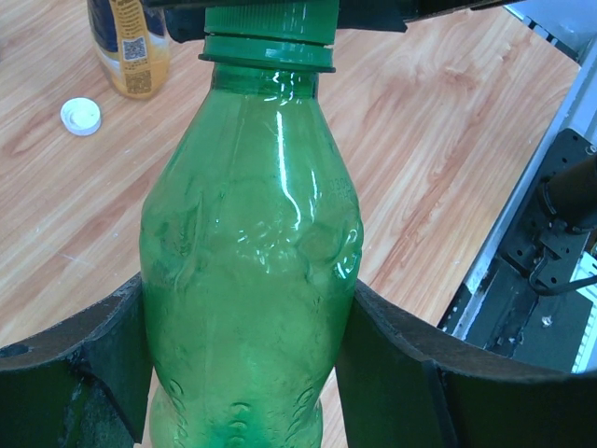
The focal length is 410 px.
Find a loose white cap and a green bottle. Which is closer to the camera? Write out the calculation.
Loose white cap: pixel (81, 116), depth: about 33.0 cm
Green bottle: pixel (250, 260), depth: about 9.2 cm
Compare the depths: 9.2 < 33.0
Answer: green bottle
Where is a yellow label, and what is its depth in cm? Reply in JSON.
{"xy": [129, 47], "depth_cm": 29.4}
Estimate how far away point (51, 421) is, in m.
0.060
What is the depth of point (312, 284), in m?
0.096
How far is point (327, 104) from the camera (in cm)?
40.1
